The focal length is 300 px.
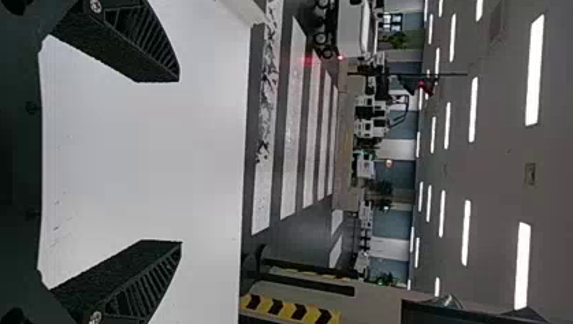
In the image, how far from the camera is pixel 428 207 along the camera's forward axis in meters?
9.81

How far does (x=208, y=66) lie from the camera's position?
498 millimetres

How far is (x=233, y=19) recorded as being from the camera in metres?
0.56

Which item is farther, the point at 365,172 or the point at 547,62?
the point at 365,172

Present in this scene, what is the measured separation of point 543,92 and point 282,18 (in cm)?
298.4

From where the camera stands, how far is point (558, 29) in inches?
119.31

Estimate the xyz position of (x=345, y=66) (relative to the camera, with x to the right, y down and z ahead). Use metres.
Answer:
(1.276, -2.080, 6.407)

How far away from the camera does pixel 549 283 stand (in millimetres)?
2909

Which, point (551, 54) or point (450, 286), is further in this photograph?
point (450, 286)

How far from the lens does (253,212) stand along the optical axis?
8.422 ft

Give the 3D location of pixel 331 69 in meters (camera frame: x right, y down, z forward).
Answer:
(0.851, -1.755, 5.572)

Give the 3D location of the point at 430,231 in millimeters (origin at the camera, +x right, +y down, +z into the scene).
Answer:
(4446, 2161, 9113)

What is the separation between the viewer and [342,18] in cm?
404.5

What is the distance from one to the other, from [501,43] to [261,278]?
16.560 ft

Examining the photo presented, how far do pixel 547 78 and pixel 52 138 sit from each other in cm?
430.1

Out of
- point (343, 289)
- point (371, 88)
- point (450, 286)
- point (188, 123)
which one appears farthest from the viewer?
point (371, 88)

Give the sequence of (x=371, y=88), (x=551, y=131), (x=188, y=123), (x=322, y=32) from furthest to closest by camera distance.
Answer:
(x=371, y=88) > (x=322, y=32) > (x=551, y=131) > (x=188, y=123)

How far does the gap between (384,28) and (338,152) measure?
7.89 m

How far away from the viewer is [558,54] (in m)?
3.00

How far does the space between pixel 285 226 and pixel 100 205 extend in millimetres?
3174

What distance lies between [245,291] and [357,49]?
11.260ft

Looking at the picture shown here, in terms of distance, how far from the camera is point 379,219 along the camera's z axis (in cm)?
1262.6

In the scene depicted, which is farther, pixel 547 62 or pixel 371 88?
pixel 371 88
